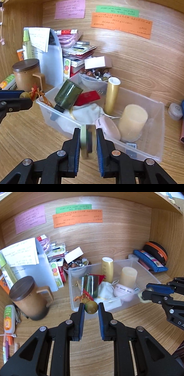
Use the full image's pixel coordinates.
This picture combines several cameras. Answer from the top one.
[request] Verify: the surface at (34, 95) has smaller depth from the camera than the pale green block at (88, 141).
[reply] No.
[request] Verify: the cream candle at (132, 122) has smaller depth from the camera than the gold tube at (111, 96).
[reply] Yes.
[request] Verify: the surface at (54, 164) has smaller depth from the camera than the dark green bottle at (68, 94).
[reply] Yes.
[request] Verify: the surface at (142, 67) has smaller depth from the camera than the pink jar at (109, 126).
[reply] No.
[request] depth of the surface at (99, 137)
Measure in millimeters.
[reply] 96 mm.
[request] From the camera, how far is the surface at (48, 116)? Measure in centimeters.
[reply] 22.0 cm.
